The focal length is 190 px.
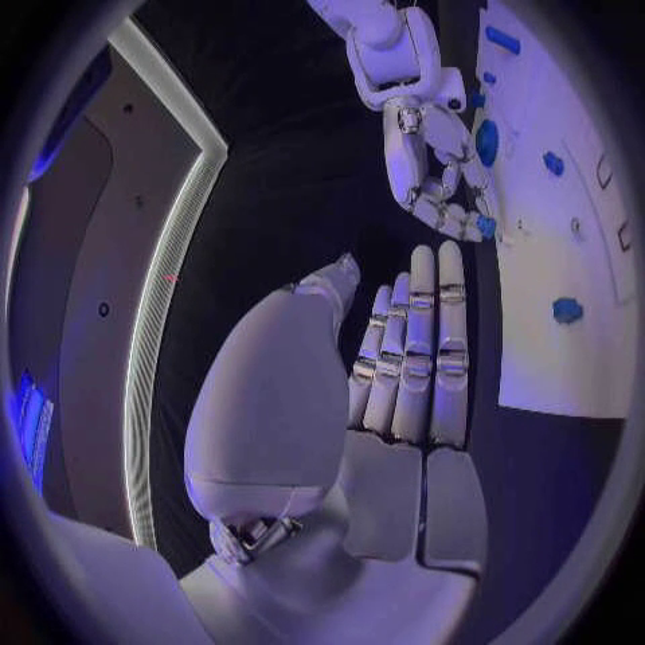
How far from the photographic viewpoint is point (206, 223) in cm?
112.6

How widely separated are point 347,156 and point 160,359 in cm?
164.4

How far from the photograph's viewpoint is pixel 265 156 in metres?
1.032

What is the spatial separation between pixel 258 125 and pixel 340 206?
3.874 ft

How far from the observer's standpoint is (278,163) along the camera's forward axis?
94.7cm

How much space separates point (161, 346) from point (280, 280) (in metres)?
1.150

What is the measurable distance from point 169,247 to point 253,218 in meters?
0.822

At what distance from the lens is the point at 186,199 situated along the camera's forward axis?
1096mm

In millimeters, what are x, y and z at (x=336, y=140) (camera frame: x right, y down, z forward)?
(65, -795, 806)

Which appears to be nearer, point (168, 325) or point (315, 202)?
point (315, 202)

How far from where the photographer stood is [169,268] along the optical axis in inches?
43.05

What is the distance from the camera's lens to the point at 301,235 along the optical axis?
74.4 cm

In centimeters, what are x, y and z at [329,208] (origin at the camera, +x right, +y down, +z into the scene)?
(2.2, -38.7, 72.0)

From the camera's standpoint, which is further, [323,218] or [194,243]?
[194,243]

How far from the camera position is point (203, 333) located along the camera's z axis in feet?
2.846

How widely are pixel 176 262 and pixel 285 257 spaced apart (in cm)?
107.4

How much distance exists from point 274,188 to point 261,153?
46.4 centimetres

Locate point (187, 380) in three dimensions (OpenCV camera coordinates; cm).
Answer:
(-78.6, 26.6, 85.6)

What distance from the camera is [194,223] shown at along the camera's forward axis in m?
1.187

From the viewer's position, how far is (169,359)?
0.982 metres
